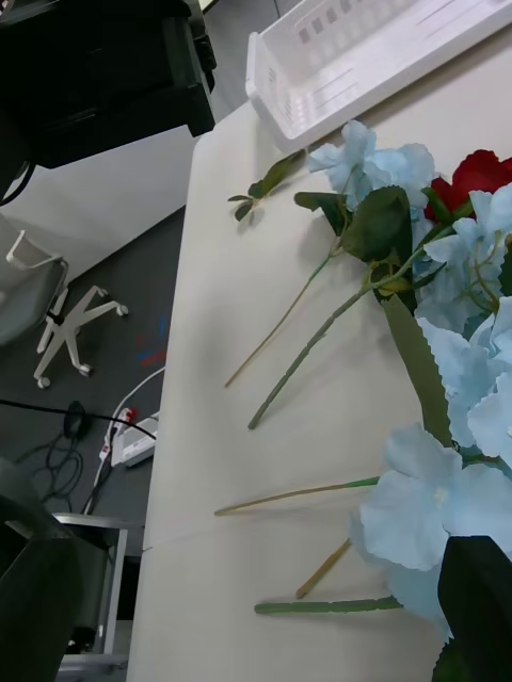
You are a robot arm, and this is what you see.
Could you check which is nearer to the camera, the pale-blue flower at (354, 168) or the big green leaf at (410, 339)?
the big green leaf
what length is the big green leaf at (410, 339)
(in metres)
about 0.067 m
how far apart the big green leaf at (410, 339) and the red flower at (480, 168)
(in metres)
about 0.220 m
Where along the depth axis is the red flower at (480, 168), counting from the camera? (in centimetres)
about 31.8 cm
